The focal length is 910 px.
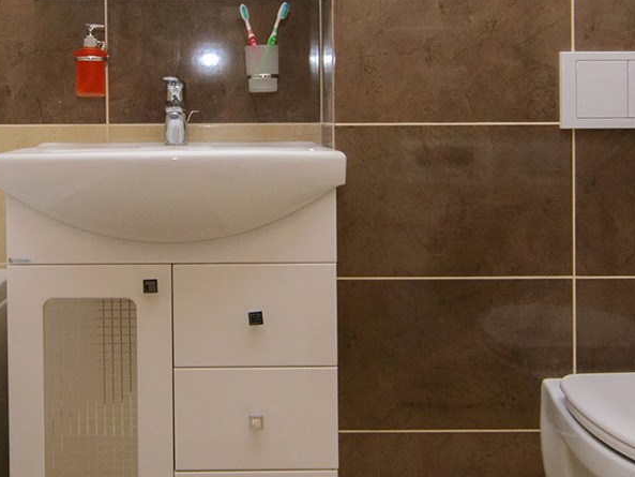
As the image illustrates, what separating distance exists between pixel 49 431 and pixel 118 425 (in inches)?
4.6

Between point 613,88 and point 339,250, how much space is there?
0.59 m

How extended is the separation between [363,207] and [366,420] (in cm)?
40

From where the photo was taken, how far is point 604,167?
1701mm

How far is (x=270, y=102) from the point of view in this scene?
1.96 m

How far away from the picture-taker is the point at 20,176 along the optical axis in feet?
4.88

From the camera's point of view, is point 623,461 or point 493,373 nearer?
point 623,461

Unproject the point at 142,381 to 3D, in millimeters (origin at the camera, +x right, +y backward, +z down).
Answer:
(-299, -1612, 239)

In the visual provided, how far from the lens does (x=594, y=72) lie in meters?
1.66

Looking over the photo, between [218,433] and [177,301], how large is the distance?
0.78 ft

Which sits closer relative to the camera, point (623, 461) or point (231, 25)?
point (623, 461)

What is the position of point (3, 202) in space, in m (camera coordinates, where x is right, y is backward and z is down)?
(-0.67, -1.98, -0.08)

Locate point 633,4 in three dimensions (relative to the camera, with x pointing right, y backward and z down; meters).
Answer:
(0.59, -1.65, -0.43)

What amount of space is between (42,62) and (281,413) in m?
0.90

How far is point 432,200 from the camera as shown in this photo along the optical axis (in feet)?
5.59

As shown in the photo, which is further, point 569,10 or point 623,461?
point 569,10

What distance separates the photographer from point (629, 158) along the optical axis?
1.70m

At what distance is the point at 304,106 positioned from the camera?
1964 millimetres

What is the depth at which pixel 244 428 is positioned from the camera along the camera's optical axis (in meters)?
1.62

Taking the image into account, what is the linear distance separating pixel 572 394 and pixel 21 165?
3.27ft

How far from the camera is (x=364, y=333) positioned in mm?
1744
